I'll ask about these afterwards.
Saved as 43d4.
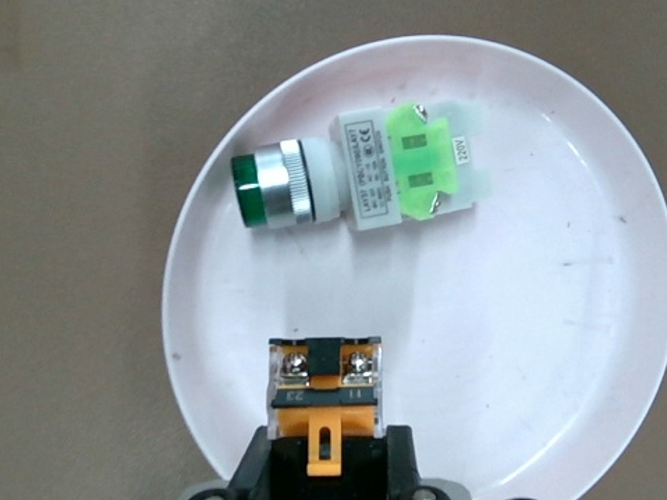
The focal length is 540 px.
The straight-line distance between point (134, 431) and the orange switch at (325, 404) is 0.09 m.
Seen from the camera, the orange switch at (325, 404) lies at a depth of 0.14 m.
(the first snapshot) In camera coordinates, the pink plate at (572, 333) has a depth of 0.21 m.
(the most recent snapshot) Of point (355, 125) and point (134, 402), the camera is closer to point (355, 125).
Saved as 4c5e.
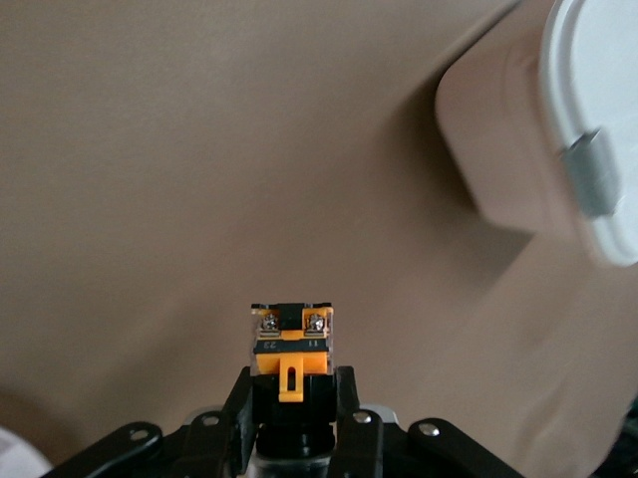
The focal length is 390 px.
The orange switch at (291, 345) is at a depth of 0.14 m.
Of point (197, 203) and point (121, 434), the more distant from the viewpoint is point (197, 203).
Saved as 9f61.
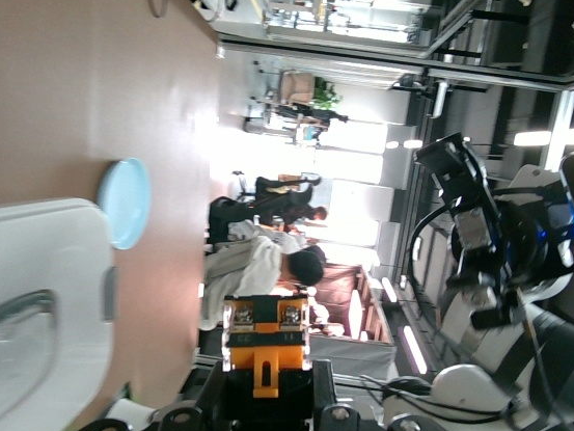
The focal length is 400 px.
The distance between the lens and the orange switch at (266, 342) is 0.14 m.
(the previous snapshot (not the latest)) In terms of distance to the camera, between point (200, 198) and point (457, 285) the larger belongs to point (457, 285).
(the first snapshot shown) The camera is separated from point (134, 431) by 0.19 m.
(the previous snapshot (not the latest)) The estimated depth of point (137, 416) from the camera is 0.29 m.
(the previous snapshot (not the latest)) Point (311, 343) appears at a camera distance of 0.14 m.
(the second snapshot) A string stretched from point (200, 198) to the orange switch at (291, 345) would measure 0.19 m.
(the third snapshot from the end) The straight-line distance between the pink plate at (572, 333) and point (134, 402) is 0.17 m.
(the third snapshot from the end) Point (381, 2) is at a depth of 0.19 m.
